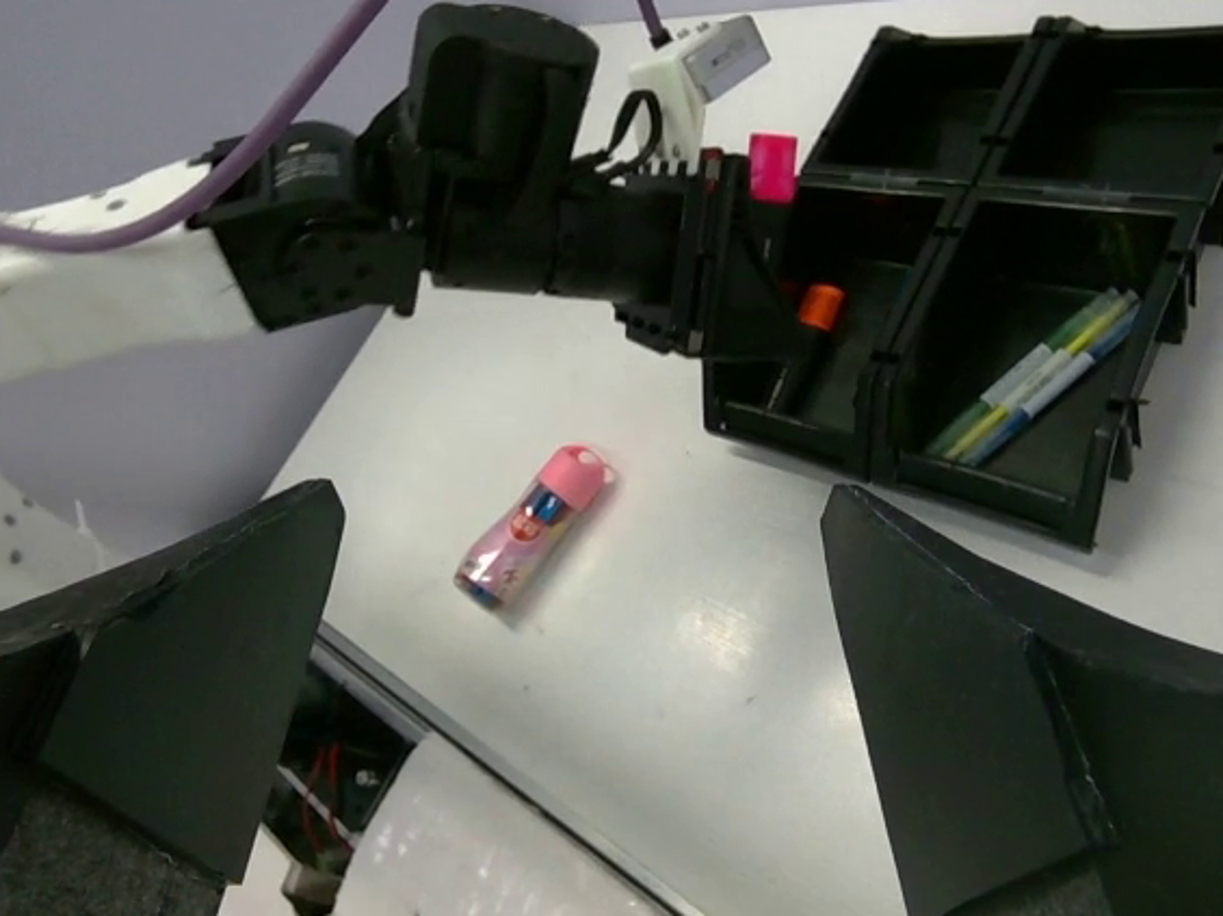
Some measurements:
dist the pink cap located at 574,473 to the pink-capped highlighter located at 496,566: 84 millimeters.
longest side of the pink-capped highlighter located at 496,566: 132 millimeters.
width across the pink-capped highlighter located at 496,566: 38 millimeters.
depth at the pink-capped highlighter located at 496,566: 588 millimeters.
